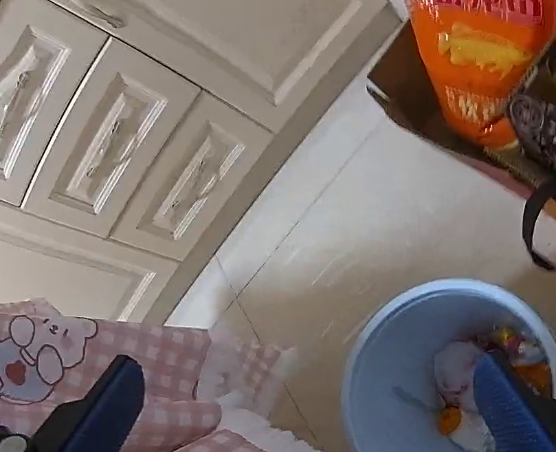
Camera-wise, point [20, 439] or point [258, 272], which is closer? point [20, 439]
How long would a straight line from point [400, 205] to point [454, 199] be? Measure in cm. 11.2 centimeters
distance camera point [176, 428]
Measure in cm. 33.0 centimeters
